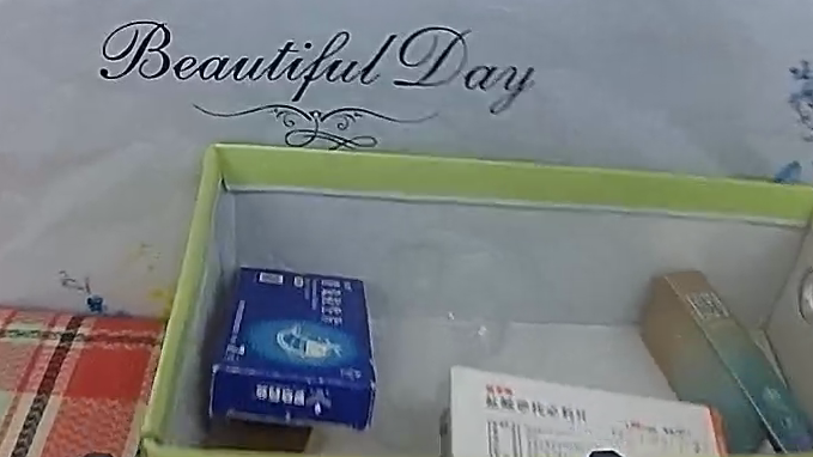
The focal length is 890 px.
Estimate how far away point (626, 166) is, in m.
0.369
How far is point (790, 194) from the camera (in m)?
0.366
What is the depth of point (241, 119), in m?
0.360
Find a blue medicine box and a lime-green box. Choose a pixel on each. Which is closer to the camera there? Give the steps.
Blue medicine box: at (298, 354), depth ≈ 32.1 cm
Lime-green box: at (511, 267), depth ≈ 39.1 cm
Comparison: 32.1 < 39.1
Closer to the camera: blue medicine box
